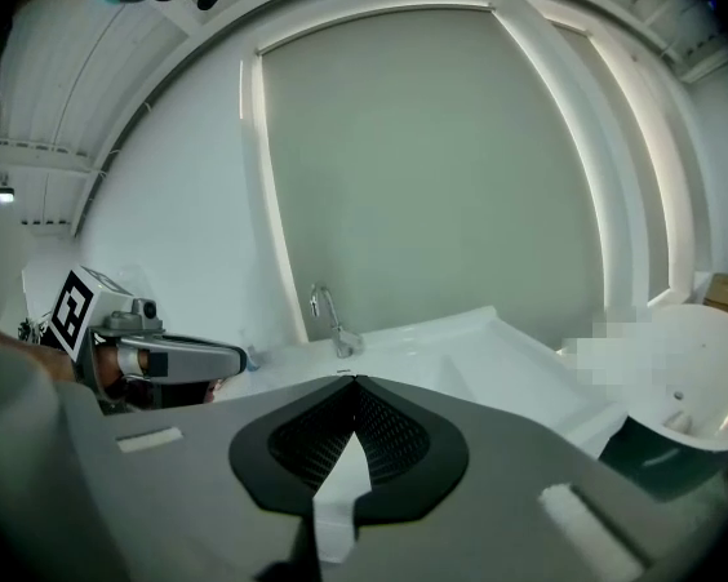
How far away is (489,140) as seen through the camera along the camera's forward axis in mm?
613

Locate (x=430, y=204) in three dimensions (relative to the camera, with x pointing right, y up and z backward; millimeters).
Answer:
(261, 337, -704)

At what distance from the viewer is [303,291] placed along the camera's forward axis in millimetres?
835

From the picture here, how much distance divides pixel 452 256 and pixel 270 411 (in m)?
0.79

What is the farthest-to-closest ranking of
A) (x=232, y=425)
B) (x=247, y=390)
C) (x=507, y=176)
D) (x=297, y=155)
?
(x=297, y=155), (x=507, y=176), (x=247, y=390), (x=232, y=425)

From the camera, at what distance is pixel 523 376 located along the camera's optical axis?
1.085 feet

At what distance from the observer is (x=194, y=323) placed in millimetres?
792

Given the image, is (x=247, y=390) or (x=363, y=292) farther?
(x=363, y=292)

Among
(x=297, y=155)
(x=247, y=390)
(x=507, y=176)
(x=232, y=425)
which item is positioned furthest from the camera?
(x=297, y=155)

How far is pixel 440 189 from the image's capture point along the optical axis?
0.69 meters

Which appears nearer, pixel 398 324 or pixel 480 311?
pixel 480 311

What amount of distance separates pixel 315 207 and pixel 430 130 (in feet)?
1.91

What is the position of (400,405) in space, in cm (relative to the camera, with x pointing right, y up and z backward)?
(1.5, -4.6, -7.2)

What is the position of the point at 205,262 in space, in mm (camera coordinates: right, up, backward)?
(-699, 123, -715)

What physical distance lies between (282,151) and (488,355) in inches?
43.82

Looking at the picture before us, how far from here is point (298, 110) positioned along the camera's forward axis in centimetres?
69.3

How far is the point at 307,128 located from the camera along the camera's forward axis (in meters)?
0.71

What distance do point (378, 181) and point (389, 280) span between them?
403 mm

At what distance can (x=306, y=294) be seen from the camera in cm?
83.7

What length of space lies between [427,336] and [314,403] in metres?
0.60

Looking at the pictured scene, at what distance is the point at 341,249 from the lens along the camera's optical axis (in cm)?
78.3

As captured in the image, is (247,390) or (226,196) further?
(226,196)

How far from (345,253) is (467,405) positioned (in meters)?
0.75
